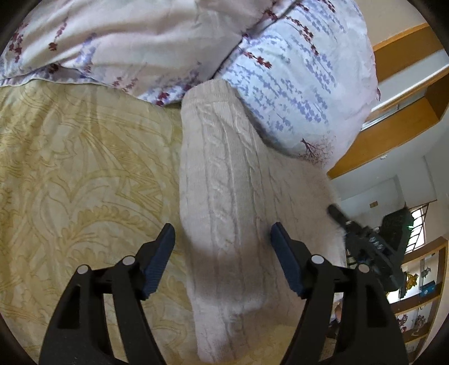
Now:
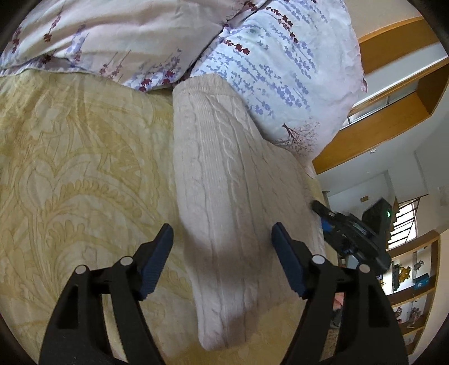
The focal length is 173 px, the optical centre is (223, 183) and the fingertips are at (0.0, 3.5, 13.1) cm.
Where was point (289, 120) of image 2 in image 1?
[308, 135]
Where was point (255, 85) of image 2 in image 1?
[277, 100]
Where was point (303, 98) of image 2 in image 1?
[322, 113]
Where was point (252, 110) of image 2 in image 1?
[273, 126]
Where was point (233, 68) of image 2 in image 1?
[254, 82]
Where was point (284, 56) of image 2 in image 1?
[305, 70]
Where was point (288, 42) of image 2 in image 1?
[309, 54]
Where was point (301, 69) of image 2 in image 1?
[321, 83]
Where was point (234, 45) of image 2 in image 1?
[255, 57]
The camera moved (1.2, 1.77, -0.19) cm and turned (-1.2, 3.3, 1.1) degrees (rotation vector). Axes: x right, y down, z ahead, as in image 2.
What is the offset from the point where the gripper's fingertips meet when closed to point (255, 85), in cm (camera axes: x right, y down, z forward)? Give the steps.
In image 1: (277, 100)
Lens distortion: too large to triangulate
Depth by eye ≈ 19.4 cm
Right of the camera ≈ 4.2 cm
Down from the camera ≈ -12.7 cm
From the fingertips = (right, down, depth) − fingertips = (4.2, -12.7, 19.4) − (0.0, 3.5, 13.1) = (4.2, -16.2, 6.3) cm
Would the fingertips close on that exact spot? no
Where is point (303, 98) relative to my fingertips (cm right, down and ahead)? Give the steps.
In image 1: (322, 113)
Lens distortion: too large to triangulate
Depth by eye ≈ 22.7 cm
Right of the camera ≈ 12.6 cm
Down from the camera ≈ -13.4 cm
From the fingertips = (right, down, depth) − fingertips = (12.6, -13.4, 22.7) − (0.0, 3.5, 13.1) = (12.6, -16.9, 9.6) cm
Would the fingertips close on that exact spot? no
